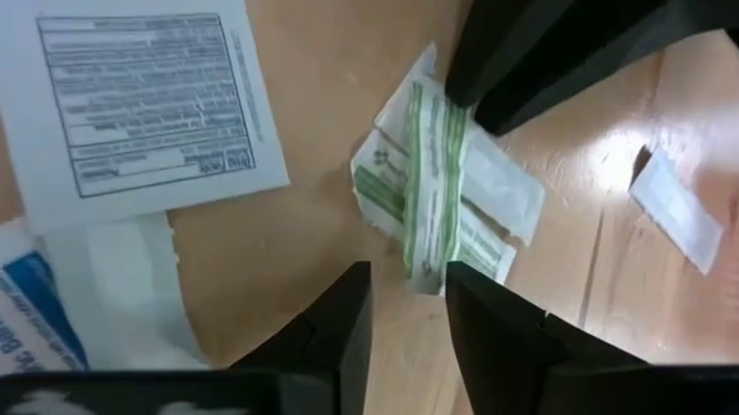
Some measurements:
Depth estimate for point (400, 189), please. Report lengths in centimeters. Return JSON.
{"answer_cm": 11.5}

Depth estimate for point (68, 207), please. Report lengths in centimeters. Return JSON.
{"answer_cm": 8.3}

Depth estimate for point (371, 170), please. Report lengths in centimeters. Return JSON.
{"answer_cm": 11.2}

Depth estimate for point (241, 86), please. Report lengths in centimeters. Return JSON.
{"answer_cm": 9.7}

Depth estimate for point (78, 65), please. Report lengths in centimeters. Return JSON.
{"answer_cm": 8.5}

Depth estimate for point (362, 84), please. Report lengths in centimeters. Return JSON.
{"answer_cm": 11.2}

